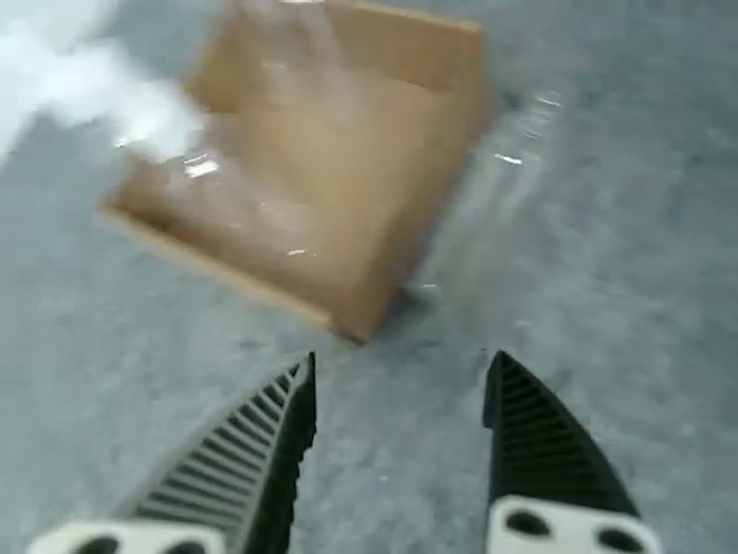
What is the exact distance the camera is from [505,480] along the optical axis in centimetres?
8.3

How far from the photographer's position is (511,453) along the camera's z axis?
89mm

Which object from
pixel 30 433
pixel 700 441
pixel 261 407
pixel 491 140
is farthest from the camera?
pixel 30 433

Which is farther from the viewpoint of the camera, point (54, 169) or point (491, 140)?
point (54, 169)

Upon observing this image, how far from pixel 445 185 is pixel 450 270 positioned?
0.046m

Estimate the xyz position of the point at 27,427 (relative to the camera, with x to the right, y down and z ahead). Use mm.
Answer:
(-198, 84, 303)

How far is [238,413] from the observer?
102mm

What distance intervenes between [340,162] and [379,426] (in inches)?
5.70

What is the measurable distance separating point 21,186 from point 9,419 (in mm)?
160

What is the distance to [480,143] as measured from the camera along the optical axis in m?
0.258

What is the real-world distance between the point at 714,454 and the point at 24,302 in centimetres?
37.4

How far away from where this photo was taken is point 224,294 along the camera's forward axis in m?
0.279

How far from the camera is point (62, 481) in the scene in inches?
11.24

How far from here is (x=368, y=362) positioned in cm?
24.5

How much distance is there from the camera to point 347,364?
0.813 feet

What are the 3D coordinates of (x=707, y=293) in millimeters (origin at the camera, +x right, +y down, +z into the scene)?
(134, 4, 206)

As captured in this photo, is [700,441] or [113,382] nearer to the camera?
[700,441]

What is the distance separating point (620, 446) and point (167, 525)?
18.6 centimetres

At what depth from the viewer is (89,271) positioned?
1.034 ft

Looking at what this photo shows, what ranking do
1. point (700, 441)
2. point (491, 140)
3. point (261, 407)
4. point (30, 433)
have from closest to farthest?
point (261, 407) < point (700, 441) < point (491, 140) < point (30, 433)

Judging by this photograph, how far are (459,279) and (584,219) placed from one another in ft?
0.194

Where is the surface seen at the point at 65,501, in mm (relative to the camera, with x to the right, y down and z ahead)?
(-165, 119, 282)

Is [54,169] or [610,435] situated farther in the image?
[54,169]
